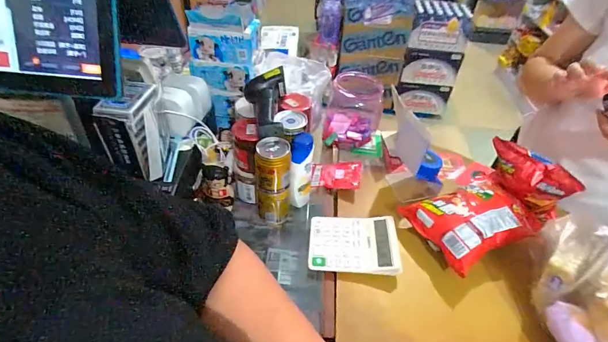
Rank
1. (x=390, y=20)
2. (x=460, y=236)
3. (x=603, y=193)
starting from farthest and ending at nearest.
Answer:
(x=390, y=20), (x=603, y=193), (x=460, y=236)

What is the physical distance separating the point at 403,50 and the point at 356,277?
2.047 m

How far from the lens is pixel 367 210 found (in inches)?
27.73

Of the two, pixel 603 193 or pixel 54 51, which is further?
pixel 603 193

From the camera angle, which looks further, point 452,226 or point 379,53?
point 379,53

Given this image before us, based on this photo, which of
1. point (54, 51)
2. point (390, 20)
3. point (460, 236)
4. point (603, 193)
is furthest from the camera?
point (390, 20)

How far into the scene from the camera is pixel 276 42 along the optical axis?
105.3cm

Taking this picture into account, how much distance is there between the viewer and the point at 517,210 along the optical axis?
643 millimetres

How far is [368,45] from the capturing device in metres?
2.322

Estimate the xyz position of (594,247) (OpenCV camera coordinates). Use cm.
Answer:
(41.8, 11.1, 49.0)

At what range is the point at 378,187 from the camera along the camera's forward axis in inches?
29.68

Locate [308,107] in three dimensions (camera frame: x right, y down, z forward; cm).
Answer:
(0.9, -13.1, 69.5)

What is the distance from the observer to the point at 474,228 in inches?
23.14

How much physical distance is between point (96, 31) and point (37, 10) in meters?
0.072

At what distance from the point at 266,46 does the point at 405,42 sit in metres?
1.496

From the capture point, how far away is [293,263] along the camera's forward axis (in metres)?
0.786

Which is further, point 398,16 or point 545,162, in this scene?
point 398,16

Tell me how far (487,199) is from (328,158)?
378mm

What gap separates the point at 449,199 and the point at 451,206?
0.016 metres

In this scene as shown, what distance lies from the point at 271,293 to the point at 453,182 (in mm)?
613

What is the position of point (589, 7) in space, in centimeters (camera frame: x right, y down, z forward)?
(59.8, -34.3, 71.0)

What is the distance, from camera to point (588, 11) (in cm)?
71.2

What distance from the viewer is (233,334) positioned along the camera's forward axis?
1.002 ft
